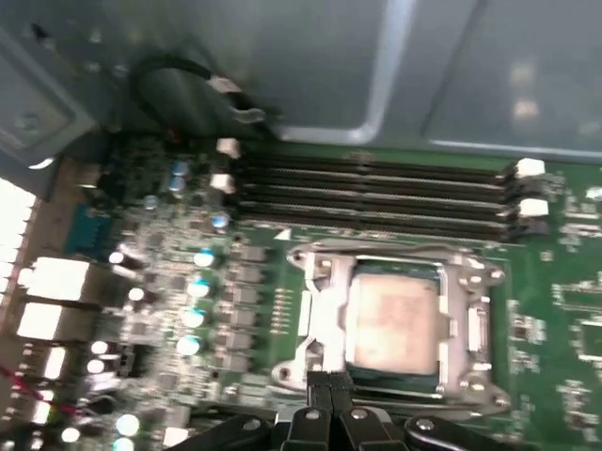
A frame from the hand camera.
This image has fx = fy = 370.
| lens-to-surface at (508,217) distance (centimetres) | 17.9 |
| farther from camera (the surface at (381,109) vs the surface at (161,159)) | surface at (161,159) |
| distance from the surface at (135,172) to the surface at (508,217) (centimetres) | 19.6 |
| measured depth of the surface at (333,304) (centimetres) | 17.1 |
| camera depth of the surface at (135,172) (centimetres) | 20.6 |
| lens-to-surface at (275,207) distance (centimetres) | 19.4 |
